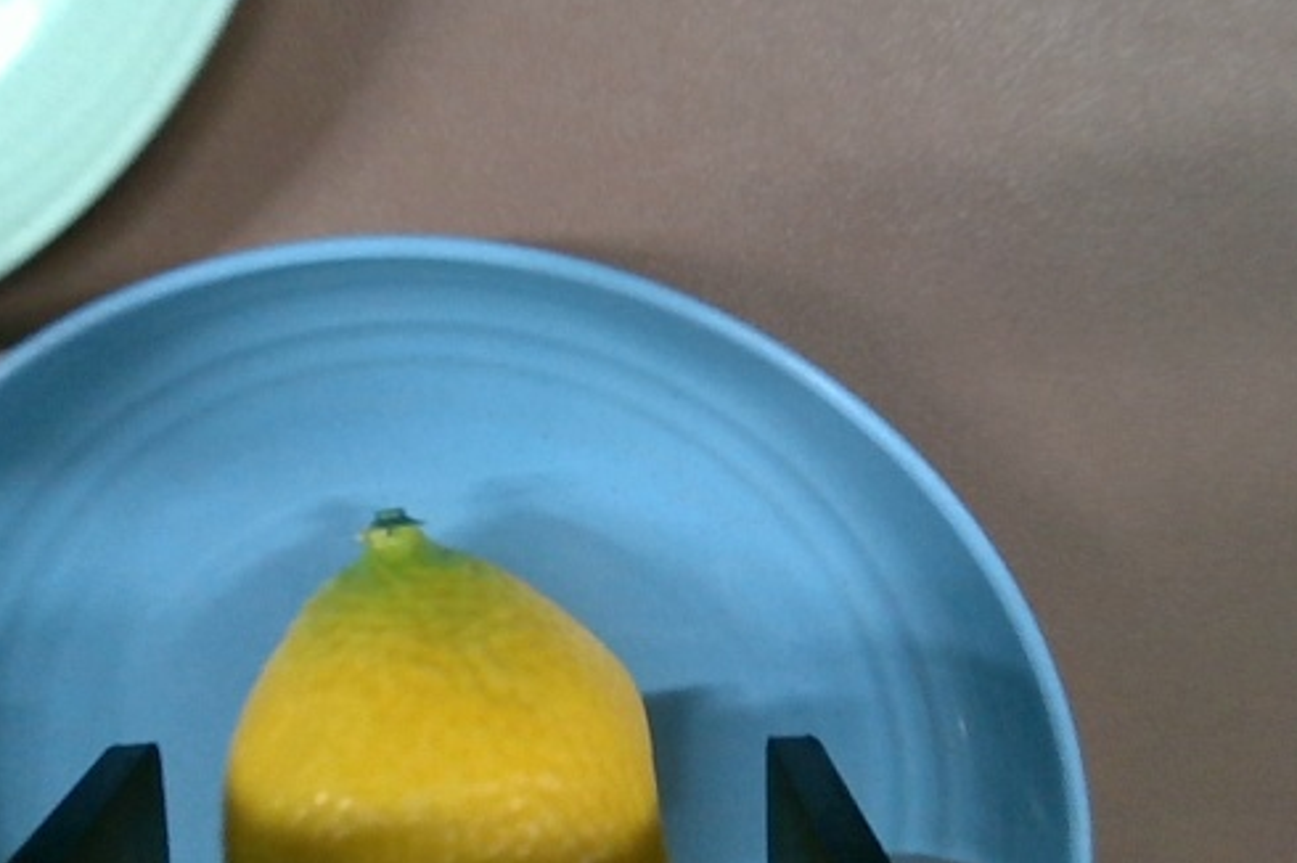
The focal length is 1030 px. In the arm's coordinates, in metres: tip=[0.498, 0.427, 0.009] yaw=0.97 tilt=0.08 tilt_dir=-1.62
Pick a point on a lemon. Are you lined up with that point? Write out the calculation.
Lemon: pixel (453, 774)
Spot straight below the gripper: (468, 752)
Offset right in the picture ≈ 0.004 m
Offset up in the picture ≈ 0.021 m (as if seen from straight overhead; perspective puts the point's pixel below the landing spot)
Picture right, in the arm's axes = (cos(yaw), sin(yaw)) = (cos(0.97), sin(0.97)) = (0.565, 0.825)
Picture up, in the arm's axes = (-sin(yaw), cos(yaw)) = (-0.825, 0.565)
Move = offset right × picture right + offset up × picture up = 0.004 × (0.565, 0.825) + 0.021 × (-0.825, 0.565) = (-0.015, 0.015) m
Target = tip + move = (0.498, 0.427) + (-0.015, 0.015) = (0.483, 0.442) m
Length of the move = √((-0.015)² + 0.015²) = 0.021 m
Lined up (within 0.02 m)? 0.021 ≥ 0.02, so no
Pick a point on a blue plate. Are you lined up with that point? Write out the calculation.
Blue plate: pixel (742, 509)
Spot straight below the gripper: (468, 752)
Offset right in the picture ≈ 0.042 m
Offset up in the picture ≈ 0.041 m
Picture right, in the arm's axes = (cos(yaw), sin(yaw)) = (cos(0.97), sin(0.97)) = (0.565, 0.825)
Picture up, in the arm's axes = (-sin(yaw), cos(yaw)) = (-0.825, 0.565)
Move = offset right × picture right + offset up × picture up = 0.042 × (0.565, 0.825) + 0.041 × (-0.825, 0.565) = (-0.010, 0.058) m
Target = tip + move = (0.498, 0.427) + (-0.010, 0.058) = (0.488, 0.485) m
Length of the move = √((-0.010)² + 0.058²) = 0.059 m
Lined up (within 0.02 m)? 0.059 ≥ 0.02, so no
